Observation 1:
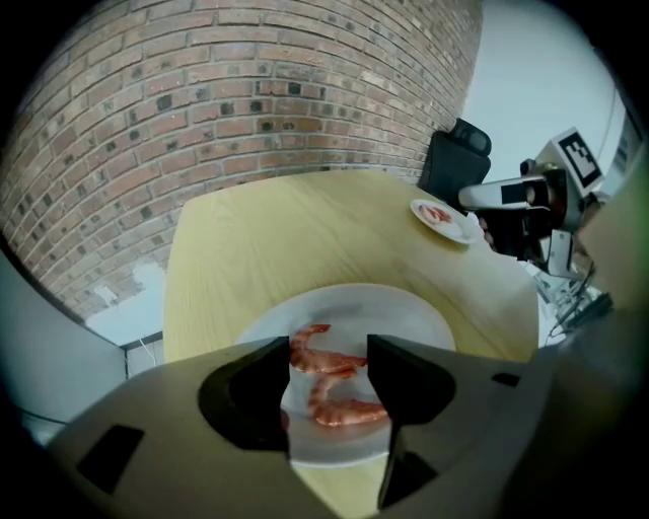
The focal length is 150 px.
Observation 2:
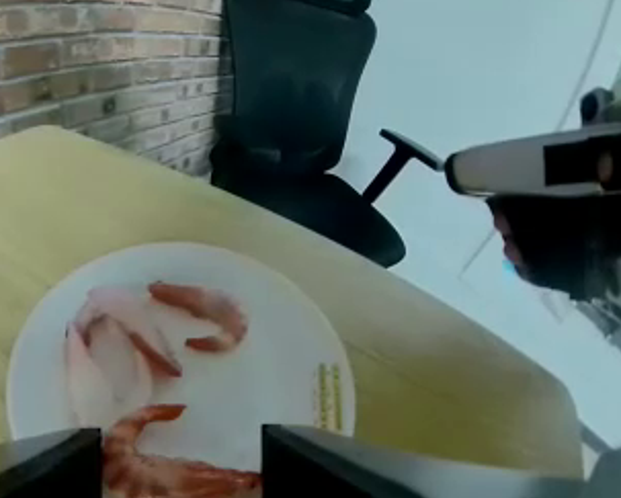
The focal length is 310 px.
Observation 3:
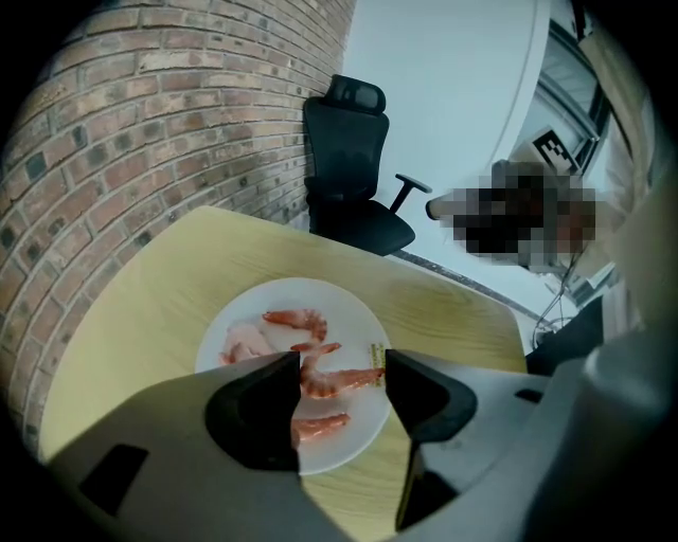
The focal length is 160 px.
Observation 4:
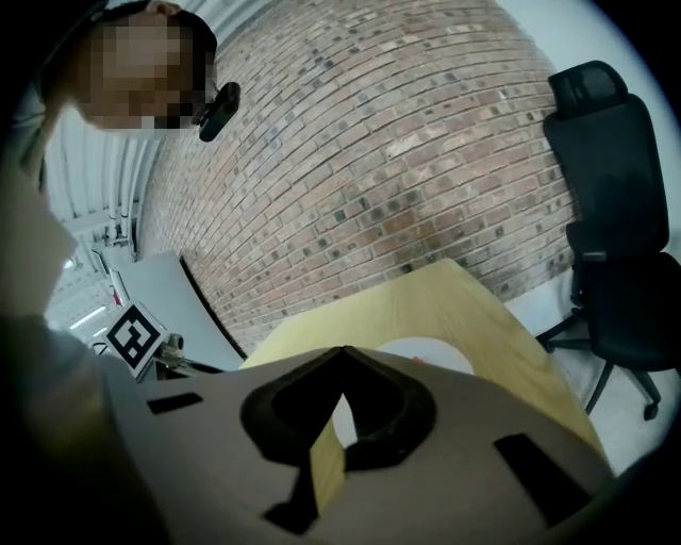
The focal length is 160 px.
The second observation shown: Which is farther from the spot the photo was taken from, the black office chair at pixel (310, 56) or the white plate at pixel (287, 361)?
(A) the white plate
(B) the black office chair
(B)
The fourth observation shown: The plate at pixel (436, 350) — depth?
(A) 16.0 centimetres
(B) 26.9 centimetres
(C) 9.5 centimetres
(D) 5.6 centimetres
(A)
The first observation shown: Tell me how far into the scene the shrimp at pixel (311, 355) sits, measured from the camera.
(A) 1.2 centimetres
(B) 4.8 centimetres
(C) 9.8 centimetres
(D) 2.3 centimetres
(C)
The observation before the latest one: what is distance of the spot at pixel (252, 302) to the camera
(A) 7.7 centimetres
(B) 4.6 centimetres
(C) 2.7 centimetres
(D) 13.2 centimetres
(D)
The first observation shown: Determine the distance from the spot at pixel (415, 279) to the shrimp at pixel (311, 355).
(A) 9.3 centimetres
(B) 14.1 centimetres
(B)
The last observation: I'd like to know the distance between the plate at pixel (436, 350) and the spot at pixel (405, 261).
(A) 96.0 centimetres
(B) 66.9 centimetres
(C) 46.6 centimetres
(C)
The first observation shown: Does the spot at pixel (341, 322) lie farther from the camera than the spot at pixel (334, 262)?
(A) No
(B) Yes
(A)
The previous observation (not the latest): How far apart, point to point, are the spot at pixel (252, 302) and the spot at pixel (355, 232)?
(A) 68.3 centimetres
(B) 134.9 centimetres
(A)
